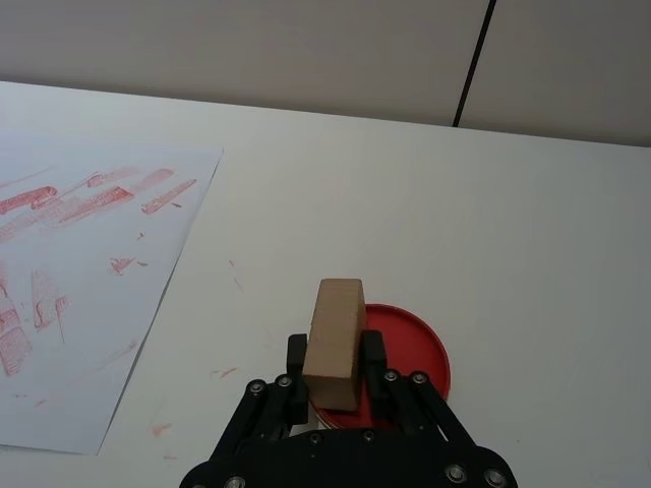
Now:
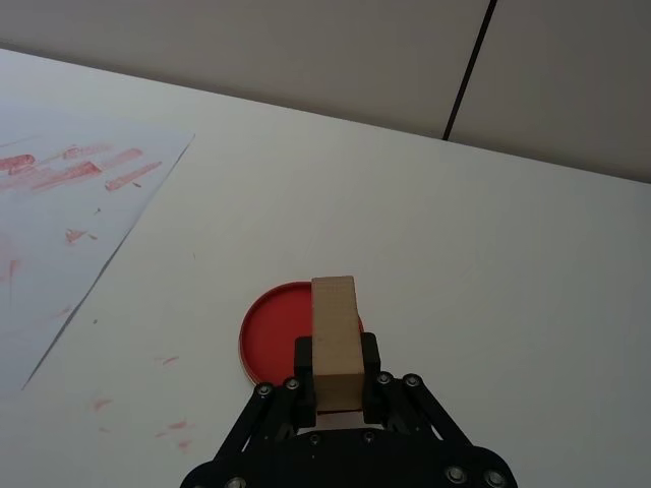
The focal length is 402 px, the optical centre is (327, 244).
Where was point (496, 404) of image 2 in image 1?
[579, 388]
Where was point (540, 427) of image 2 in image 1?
[629, 406]
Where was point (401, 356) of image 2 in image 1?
[472, 351]
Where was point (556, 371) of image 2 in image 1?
[628, 347]
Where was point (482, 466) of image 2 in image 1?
on the gripper
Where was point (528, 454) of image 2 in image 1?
[625, 437]
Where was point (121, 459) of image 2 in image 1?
out of view
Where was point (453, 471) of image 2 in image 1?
on the gripper
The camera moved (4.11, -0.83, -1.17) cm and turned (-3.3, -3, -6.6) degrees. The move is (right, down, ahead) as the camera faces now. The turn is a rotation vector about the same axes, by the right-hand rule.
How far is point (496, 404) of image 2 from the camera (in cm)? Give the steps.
Match in image 1: (579, 388)
Lens distortion: small
With the camera's turn undone = (579, 388) rotated by (3.3, 3, 6.6) degrees = (586, 396)
Shift in x = 586 - 496 = 90 px
Pixels from centre = 586 - 327 = 259 px
Depth = (focal length · move right - pixels from centre · move ahead) / shift = (402 · 4.11 - 259 · (-1.17)) / 90 = (1652.22 - (-303.03)) / 90 = 1955.25 / 90 = 21.7 cm
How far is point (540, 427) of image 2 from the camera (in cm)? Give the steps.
Match in image 1: (629, 406)
Lens distortion: small
With the camera's turn undone = (629, 406) rotated by (3.3, 3, 6.6) degrees = (635, 421)
Shift in x = 635 - 540 = 95 px
Pixels from centre = 635 - 327 = 308 px
Depth = (focal length · move right - pixels from centre · move ahead) / shift = (402 · 4.11 - 308 · (-1.17)) / 95 = (1652.22 - (-360.36)) / 95 = 2012.58 / 95 = 21.2 cm
